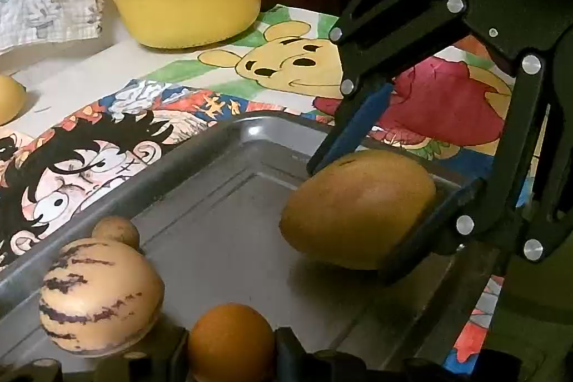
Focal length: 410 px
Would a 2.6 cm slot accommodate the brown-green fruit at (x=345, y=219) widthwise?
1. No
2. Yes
1. No
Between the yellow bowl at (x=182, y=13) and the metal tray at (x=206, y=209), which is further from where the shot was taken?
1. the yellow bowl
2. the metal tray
1. the yellow bowl
